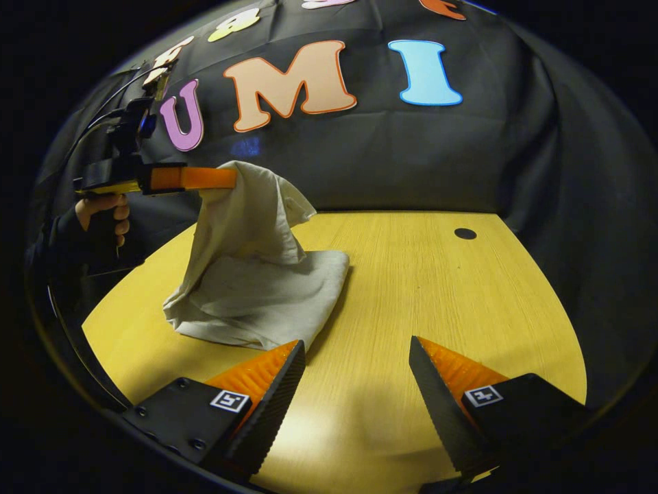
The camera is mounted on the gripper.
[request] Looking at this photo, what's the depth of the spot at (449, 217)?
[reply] ~52.5 centimetres
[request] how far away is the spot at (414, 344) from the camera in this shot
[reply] ~13.3 centimetres
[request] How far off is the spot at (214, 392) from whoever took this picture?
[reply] ~6.6 centimetres
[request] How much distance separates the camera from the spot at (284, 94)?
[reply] ~46.1 centimetres
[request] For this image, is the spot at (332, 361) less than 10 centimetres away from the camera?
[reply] nope
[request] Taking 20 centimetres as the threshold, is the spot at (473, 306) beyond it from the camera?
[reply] yep
